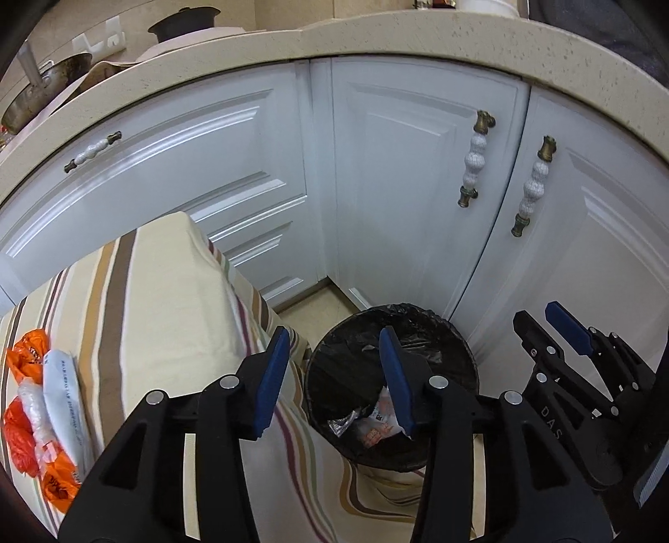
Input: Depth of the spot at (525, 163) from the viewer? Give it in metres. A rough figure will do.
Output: 0.20 metres, roughly.
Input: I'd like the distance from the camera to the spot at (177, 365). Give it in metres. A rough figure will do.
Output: Estimated at 0.14 metres.
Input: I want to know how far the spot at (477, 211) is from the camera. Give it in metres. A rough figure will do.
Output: Looks like 0.28 metres.
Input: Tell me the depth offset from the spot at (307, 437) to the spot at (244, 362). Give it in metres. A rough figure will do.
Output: Close to -0.09 metres.
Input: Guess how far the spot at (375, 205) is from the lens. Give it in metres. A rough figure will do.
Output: It's roughly 0.46 metres from the lens.
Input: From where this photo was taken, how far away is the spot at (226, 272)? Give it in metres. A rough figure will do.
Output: Depth: 0.32 metres.
